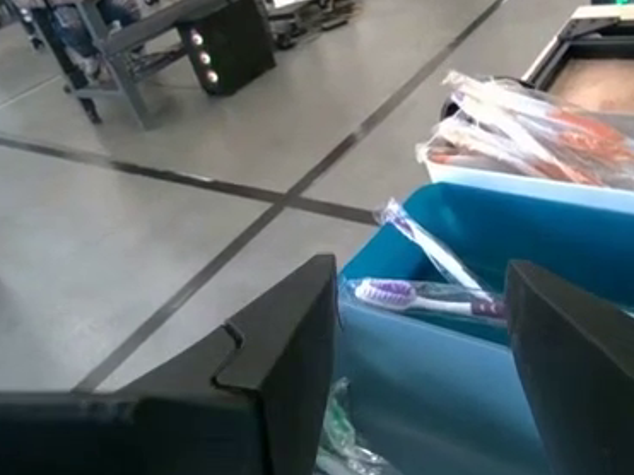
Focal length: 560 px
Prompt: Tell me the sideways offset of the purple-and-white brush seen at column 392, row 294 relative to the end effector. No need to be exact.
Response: left 1 mm

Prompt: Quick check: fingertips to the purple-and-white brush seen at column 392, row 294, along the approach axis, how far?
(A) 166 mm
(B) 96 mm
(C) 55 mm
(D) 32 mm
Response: A

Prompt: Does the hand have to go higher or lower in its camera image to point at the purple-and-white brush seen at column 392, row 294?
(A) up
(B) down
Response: B

